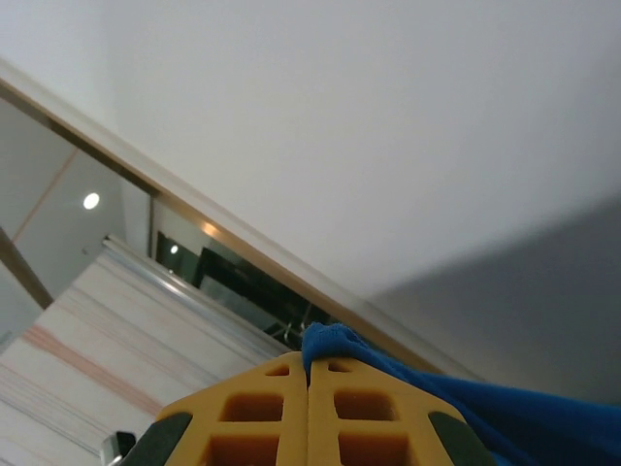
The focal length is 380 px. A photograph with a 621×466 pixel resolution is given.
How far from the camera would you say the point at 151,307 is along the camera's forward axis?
2.956 feet

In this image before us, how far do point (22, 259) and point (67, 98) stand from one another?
2730 millimetres

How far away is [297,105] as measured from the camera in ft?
1.549

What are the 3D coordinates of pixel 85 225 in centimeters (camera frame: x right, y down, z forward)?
(-188.3, -4.1, 321.4)

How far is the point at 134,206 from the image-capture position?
3665mm

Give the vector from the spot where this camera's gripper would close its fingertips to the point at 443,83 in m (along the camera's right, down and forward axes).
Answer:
(0.132, -0.178, 0.278)

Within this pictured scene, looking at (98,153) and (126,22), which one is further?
(98,153)

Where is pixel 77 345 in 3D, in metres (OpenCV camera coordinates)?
(-0.498, 0.246, 0.816)

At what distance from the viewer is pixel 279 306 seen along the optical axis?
13.016 ft

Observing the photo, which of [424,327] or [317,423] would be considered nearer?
[317,423]

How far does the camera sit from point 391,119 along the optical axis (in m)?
0.428

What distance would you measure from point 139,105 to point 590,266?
0.679 meters

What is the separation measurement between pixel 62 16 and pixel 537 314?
2.657 feet

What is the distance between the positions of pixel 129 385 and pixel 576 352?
85.0 centimetres

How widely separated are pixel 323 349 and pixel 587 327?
603mm

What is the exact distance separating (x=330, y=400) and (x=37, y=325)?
95.1 cm

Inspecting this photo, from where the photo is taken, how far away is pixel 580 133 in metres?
0.349

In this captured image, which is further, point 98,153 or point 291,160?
point 98,153

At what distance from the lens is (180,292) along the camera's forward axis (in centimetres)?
92.6

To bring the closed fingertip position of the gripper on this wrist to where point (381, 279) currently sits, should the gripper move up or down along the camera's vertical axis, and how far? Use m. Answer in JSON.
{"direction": "down", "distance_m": 0.052}

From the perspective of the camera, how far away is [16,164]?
2.253 meters

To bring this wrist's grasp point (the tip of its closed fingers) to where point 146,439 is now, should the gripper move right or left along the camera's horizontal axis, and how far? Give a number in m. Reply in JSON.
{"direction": "left", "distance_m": 0.025}

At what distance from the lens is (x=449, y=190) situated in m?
0.465

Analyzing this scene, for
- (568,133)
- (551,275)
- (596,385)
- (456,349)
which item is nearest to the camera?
(568,133)

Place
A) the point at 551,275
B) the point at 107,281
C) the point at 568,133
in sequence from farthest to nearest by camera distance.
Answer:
the point at 107,281 > the point at 551,275 > the point at 568,133

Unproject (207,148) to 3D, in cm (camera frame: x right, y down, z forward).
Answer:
(-16.3, -13.3, 61.7)

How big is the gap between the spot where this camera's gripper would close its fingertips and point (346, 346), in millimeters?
14
